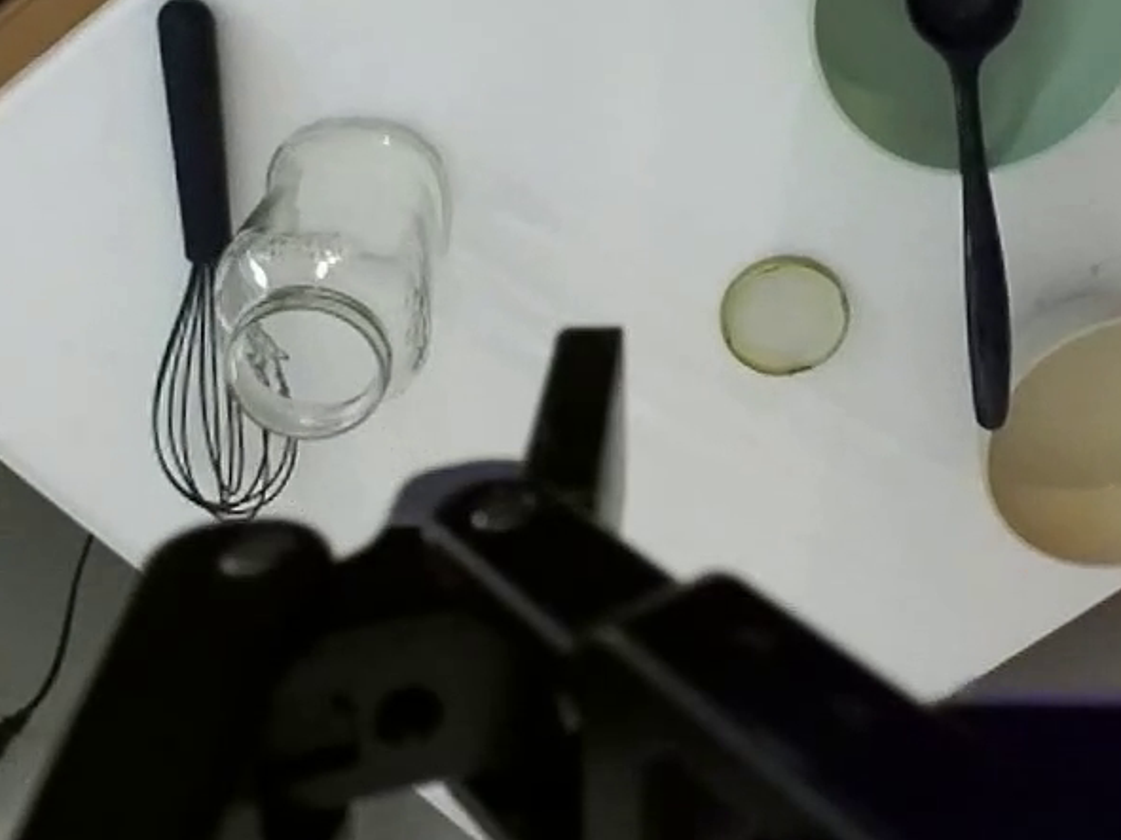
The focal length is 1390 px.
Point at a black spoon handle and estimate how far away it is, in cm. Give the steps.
Location: (987, 264)
Edge pixels: (972, 70), (996, 427)
Apparent span = √((996 − 972)² + (427 − 70)²) = 358 px
True span ≈ 15.6 cm
Distance from the camera = focal length × true span / apparent span = 1390 × 15.6 / 358 = 60.6 cm
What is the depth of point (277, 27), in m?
0.64
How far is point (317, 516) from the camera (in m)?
0.75
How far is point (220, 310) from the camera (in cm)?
54.2
